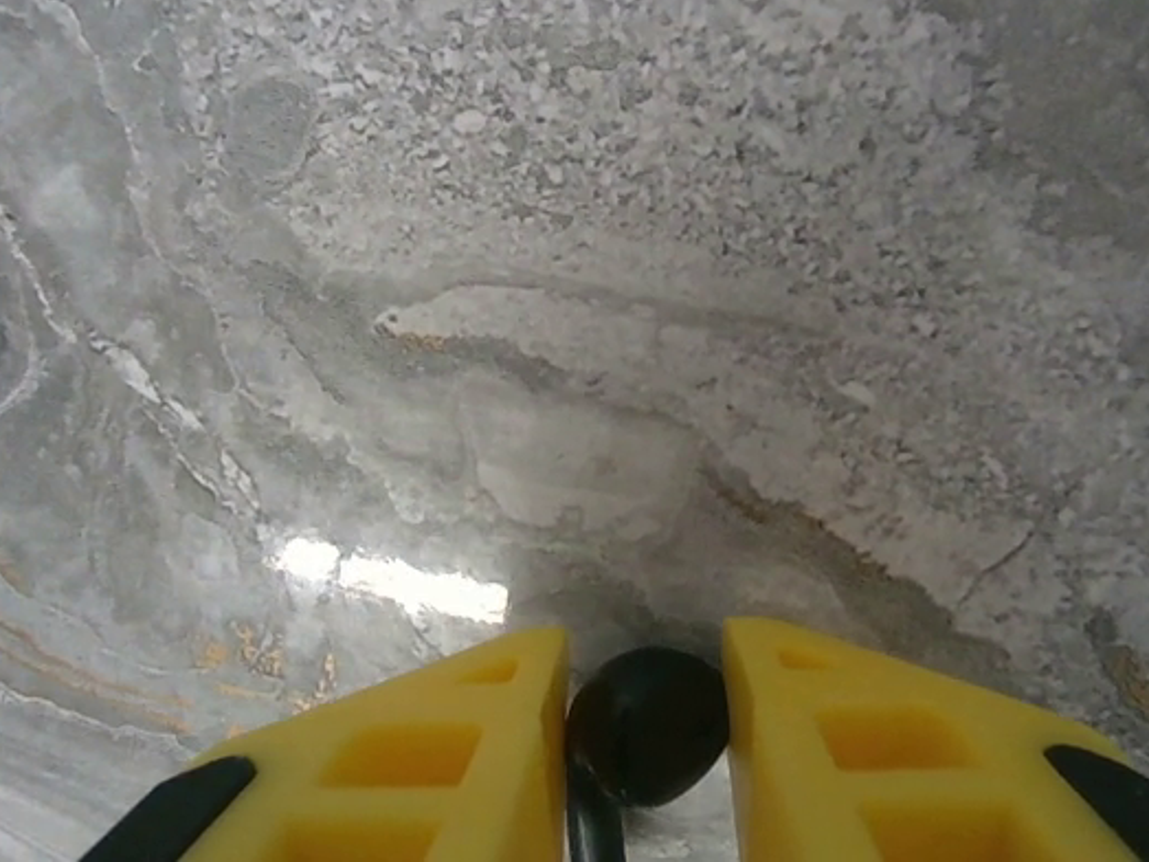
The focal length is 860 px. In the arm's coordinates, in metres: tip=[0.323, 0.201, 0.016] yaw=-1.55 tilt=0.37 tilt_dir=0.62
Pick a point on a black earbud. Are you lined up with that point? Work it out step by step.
Black earbud: at (646, 724)
Spot straight below the gripper: (647, 660)
Error right in the image ~ 0.002 m
Error up in the image ~ -0.004 m
Image right, in the arm's axes = (cos(yaw), sin(yaw)) = (cos(-1.55), sin(-1.55)) = (0.021, -1.000)
Image up, in the arm's axes = (-sin(yaw), cos(yaw)) = (1.000, 0.021)
Move = error right * image right + error up * image up = 0.002 * (0.021, -1.000) + (-0.004) * (1.000, 0.021) = (-0.004, -0.002) m
Target = tip + move = (0.323, 0.201) + (-0.004, -0.002) = (0.319, 0.199) m
Length of the move = sqrt((-0.004)**2 + (-0.002)**2) = 0.004 m
Lined up (within 0.02 m)? 0.004 < 0.02, so yes
